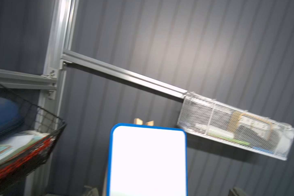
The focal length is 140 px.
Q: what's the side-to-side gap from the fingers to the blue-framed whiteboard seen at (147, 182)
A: 2.8 cm left
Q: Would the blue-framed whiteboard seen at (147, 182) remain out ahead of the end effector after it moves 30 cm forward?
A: No
